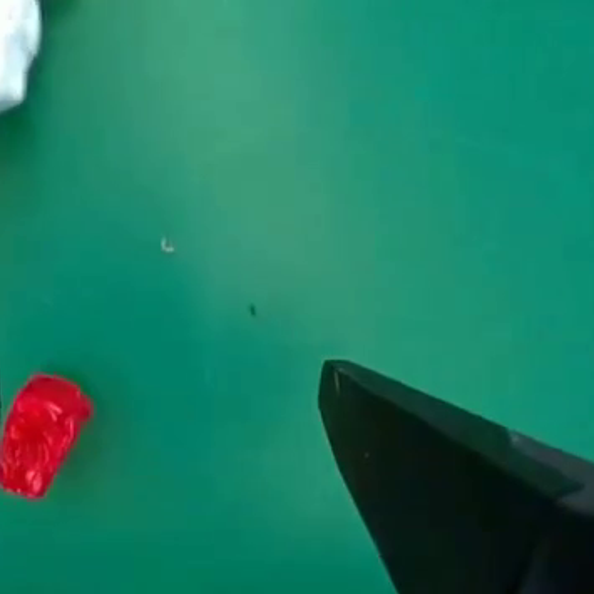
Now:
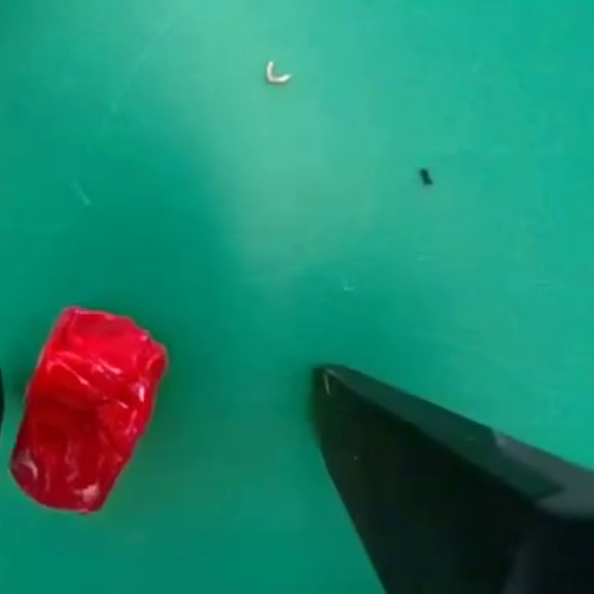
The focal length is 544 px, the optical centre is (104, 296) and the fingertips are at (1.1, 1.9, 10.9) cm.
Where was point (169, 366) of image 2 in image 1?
[95, 413]
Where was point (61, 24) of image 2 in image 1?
[49, 208]
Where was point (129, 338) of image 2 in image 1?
[69, 393]
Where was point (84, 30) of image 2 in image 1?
[61, 213]
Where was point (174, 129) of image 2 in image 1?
[107, 271]
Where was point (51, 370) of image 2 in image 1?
[19, 407]
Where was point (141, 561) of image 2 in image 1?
[69, 533]
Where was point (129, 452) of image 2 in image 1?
[62, 459]
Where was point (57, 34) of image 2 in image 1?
[46, 213]
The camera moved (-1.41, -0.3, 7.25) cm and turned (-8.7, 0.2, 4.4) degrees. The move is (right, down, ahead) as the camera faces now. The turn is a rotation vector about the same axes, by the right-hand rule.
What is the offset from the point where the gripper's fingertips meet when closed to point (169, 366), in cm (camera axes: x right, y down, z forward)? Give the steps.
In image 1: (95, 413)
Lens distortion: small
Corrected for the turn = (95, 413) rotated by (8.7, -0.2, -4.4) degrees = (99, 329)
Shift in x = 99 - 169 = -70 px
Pixels from centre = 99 - 104 = -5 px
Depth = (focal length * move right - pixels from centre * move ahead) / shift = (544 * (-1.41) - (-5) * 7.25) / (-70) = (-767.04 - (-36.25)) / (-70) = -730.79 / (-70) = 10.4 cm
Right of the camera = (x - centre x) * depth / focal length = (169 - 104) * 10.4 / 544 = 1.2 cm
Down from the camera = (y - centre y) * depth / focal length = (366 - 296) * 10.4 / 544 = 1.3 cm
Offset = (right, down, depth) - fingertips = (1.2, 1.3, 10.4) - (1.1, 1.9, 10.9) = (0.1, -0.6, -0.5) cm
Would closing now pinch that exact spot? yes
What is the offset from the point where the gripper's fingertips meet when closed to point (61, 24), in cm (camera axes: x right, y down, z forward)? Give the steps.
In image 1: (49, 208)
Lens distortion: small
Corrected for the turn = (49, 208) rotated by (8.7, -0.2, -4.4) degrees = (35, 125)
Shift in y = 125 - 24 = 101 px
Pixels from centre = 125 - 296 = -171 px
Depth = (focal length * move down - pixels from centre * move ahead) / shift = (544 * (-0.3) - (-171) * 7.25) / 101 = (-163.2 - (-1239.75)) / 101 = 1076.55 / 101 = 10.7 cm
Right of the camera = (x - centre x) * depth / focal length = (61 - 104) * 10.7 / 544 = -0.8 cm
Down from the camera = (y - centre y) * depth / focal length = (24 - 296) * 10.7 / 544 = -5.3 cm
Offset = (right, down, depth) - fingertips = (-0.8, -5.3, 10.7) - (1.1, 1.9, 10.9) = (-1.9, -7.2, -0.2) cm
Would closing now pinch that exact spot? no
